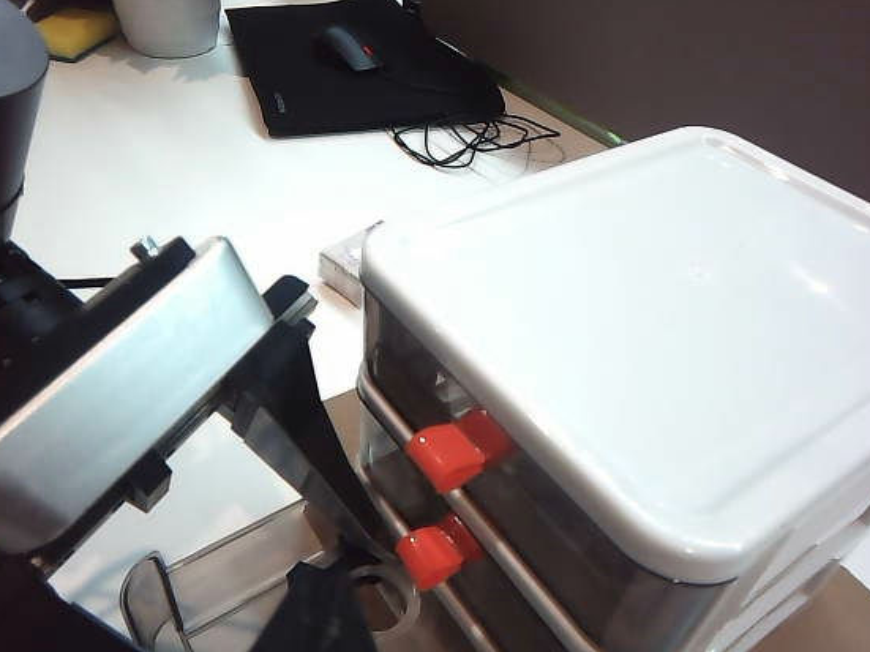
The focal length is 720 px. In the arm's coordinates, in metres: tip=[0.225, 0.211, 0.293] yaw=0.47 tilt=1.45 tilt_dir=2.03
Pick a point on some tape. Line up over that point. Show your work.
Tape: pixel (389, 595)
Where the gripper would land: below the image
Error right in the image ~ 0.021 m
Error up in the image ~ 0.104 m
Image right, in the arm's axes = (cos(yaw), sin(yaw)) = (cos(0.47), sin(0.47)) = (0.892, 0.453)
Image up, in the arm's axes = (-sin(yaw), cos(yaw)) = (-0.453, 0.892)
Move = error right * image right + error up * image up = 0.021 * (0.892, 0.453) + 0.104 * (-0.453, 0.892) = (-0.028, 0.102) m
New position = tip + move = (0.225, 0.211) + (-0.028, 0.102) = (0.197, 0.313) m
Length of the move = sqrt((-0.028)**2 + 0.102**2) = 0.106 m
Lined up before the move (within 0.02 m)? 0.106 >= 0.02, so no
